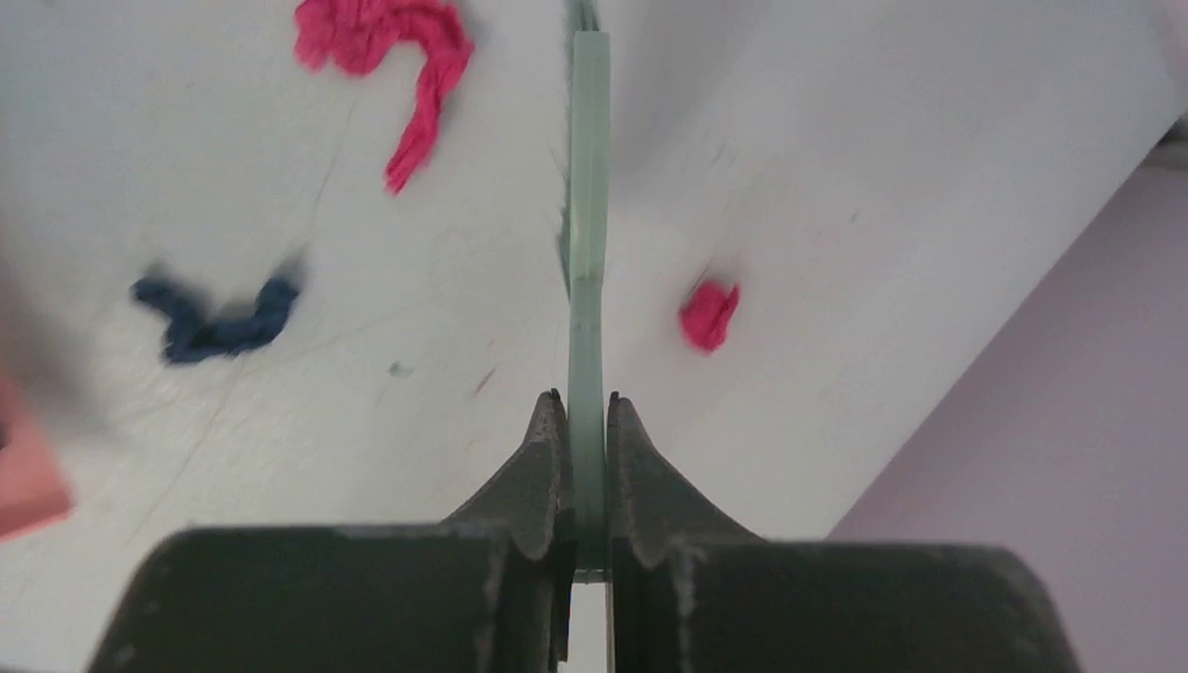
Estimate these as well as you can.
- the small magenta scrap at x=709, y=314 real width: 0.028 m
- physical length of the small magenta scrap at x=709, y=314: 0.041 m
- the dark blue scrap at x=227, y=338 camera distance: 0.289 m
